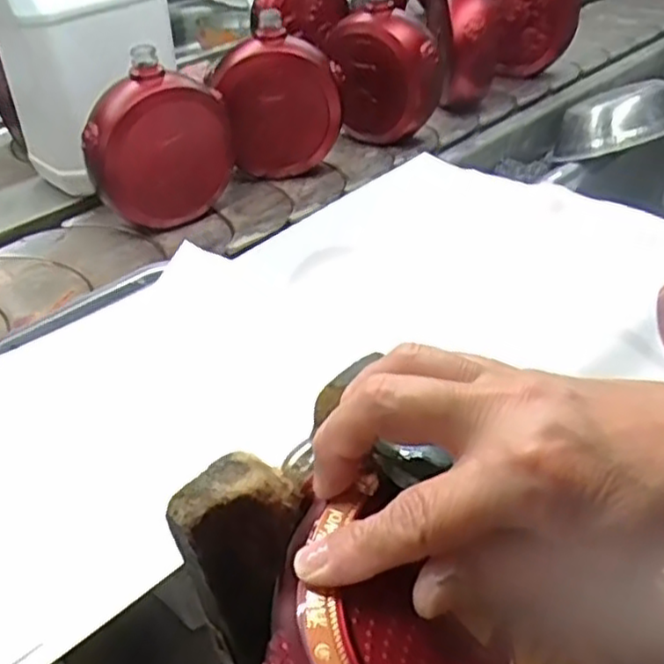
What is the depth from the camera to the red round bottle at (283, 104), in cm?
72.8
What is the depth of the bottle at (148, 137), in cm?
66.6
